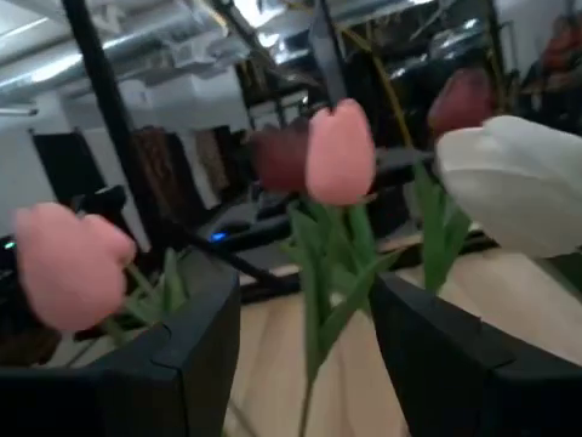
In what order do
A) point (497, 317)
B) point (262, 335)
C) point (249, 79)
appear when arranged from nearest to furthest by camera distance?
1. point (497, 317)
2. point (262, 335)
3. point (249, 79)

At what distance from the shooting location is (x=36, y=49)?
4396 mm

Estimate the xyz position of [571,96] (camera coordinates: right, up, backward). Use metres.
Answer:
(3.011, 1.310, -4.345)

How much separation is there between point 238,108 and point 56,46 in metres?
2.290

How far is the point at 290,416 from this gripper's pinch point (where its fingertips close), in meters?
0.421

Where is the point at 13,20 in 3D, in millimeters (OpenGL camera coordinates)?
(-2975, 2127, -4055)

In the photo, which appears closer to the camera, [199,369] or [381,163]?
[199,369]

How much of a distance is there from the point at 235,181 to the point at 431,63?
3024 millimetres

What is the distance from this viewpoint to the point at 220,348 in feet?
0.258

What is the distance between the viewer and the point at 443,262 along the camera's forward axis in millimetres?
269

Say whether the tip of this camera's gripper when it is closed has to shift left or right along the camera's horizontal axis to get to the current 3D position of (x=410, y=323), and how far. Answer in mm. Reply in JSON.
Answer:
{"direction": "right", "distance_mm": 19}

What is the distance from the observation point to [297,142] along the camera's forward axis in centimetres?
23.6

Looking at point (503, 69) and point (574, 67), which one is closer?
point (574, 67)

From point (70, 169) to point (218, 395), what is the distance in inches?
148.42

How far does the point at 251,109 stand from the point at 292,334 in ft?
16.576

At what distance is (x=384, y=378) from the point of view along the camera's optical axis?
49.0 cm

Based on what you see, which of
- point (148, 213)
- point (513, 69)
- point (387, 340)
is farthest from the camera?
point (513, 69)

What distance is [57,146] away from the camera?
3.234 meters

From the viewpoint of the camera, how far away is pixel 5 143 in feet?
12.740

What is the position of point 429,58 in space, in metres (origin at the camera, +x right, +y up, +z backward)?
(1.736, 2.003, -5.017)

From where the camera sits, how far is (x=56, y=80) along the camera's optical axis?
449.8cm

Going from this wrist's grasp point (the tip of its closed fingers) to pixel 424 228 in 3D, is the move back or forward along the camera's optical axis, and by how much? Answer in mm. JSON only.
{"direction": "forward", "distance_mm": 160}

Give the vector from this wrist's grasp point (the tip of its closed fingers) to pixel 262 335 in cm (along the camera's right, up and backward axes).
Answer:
(-5.6, -18.4, -57.1)

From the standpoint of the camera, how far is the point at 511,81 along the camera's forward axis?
15.539ft

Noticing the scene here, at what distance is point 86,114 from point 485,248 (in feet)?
16.112

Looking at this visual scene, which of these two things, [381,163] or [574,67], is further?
[574,67]

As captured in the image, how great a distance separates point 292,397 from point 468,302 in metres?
0.302
